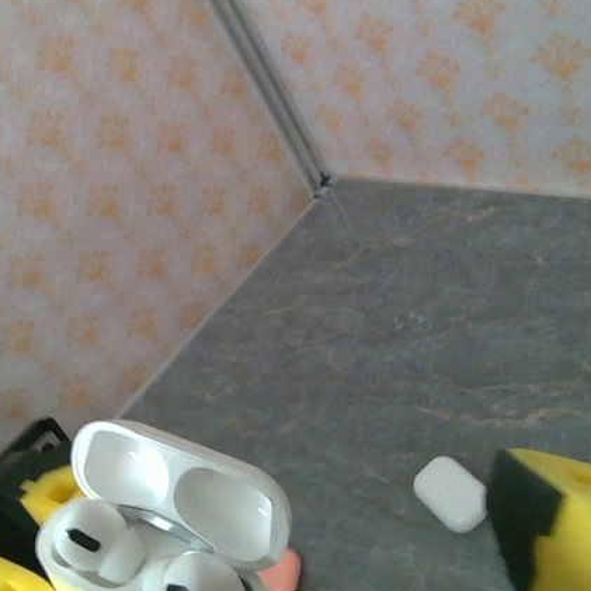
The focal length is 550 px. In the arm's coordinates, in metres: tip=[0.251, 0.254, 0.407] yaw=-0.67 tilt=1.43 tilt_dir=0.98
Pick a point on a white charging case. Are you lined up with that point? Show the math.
White charging case: at (190, 497)
Going straight down, the gripper lands: below the picture
Error right in the picture ≈ -0.026 m
Error up in the picture ≈ 0.020 m
Picture right, in the arm's axes = (cos(yaw), sin(yaw)) = (cos(-0.67), sin(-0.67)) = (0.784, -0.621)
Picture up, in the arm's axes = (-sin(yaw), cos(yaw)) = (0.621, 0.784)
Move = error right × picture right + error up × picture up = -0.026 × (0.784, -0.621) + 0.020 × (0.621, 0.784) = (-0.008, 0.032) m
Goal = tip + move = (0.251, 0.254) + (-0.008, 0.032) = (0.243, 0.286) m
Distance to move = √((-0.008)² + 0.032²) = 0.033 m
Lined up (within 0.02 m)? 0.033 ≥ 0.02, so no
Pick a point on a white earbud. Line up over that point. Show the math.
White earbud: at (96, 542)
Going straight down, the gripper lands: below the picture
Error right in the picture ≈ -0.050 m
Error up in the picture ≈ 0.013 m
Picture right, in the arm's axes = (cos(yaw), sin(yaw)) = (cos(-0.67), sin(-0.67)) = (0.784, -0.621)
Picture up, in the arm's axes = (-sin(yaw), cos(yaw)) = (0.621, 0.784)
Move = error right × picture right + error up × picture up = -0.050 × (0.784, -0.621) + 0.013 × (0.621, 0.784) = (-0.031, 0.041) m
Goal = tip + move = (0.251, 0.254) + (-0.031, 0.041) = (0.220, 0.295) m
Distance to move = √((-0.031)² + 0.041²) = 0.051 m
Lined up already (within 0.02 m)? 0.051 ≥ 0.02, so no
